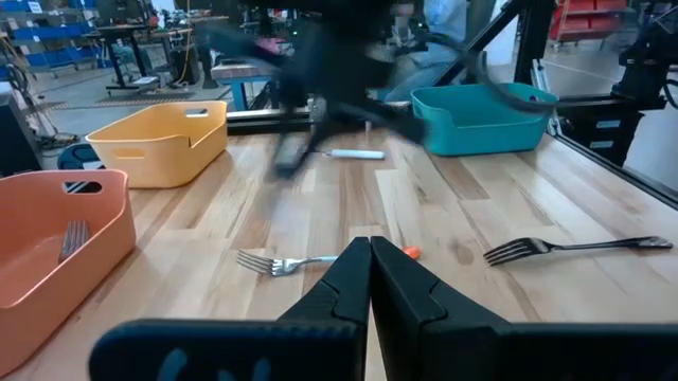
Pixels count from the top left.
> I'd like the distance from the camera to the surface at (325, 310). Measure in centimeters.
Roughly 6.1 centimetres.
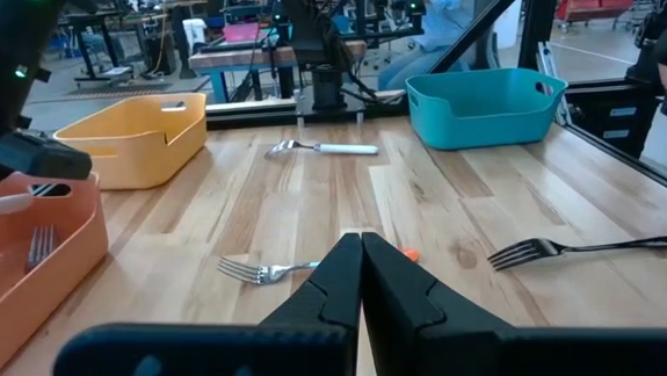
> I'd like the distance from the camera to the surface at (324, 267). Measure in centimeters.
Roughly 8.1 centimetres.
